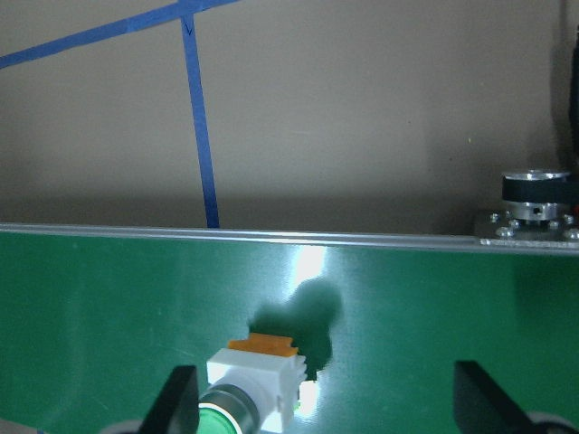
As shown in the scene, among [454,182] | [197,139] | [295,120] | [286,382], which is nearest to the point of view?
[286,382]

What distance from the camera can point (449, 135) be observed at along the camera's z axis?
23.4 centimetres

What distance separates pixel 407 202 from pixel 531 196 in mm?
75

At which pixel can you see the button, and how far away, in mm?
(245,390), 203 mm

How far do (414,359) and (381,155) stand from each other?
11.7cm

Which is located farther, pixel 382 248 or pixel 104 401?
pixel 104 401

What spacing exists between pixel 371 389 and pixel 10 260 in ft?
0.818

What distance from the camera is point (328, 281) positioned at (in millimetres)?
206

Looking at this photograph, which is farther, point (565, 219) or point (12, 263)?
point (12, 263)

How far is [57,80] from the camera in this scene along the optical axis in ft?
1.095

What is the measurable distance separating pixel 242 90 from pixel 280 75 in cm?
2.9

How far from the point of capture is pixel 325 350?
0.703 feet

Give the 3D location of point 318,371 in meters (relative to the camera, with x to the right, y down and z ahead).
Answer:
(0.013, 0.081, 0.218)

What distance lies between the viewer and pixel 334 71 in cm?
25.1

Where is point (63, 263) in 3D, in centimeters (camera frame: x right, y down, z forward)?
(-14.7, 3.0, 26.7)

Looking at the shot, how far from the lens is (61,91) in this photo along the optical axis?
1.096ft

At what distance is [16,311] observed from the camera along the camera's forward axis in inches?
11.45

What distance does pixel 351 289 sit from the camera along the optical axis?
0.663ft
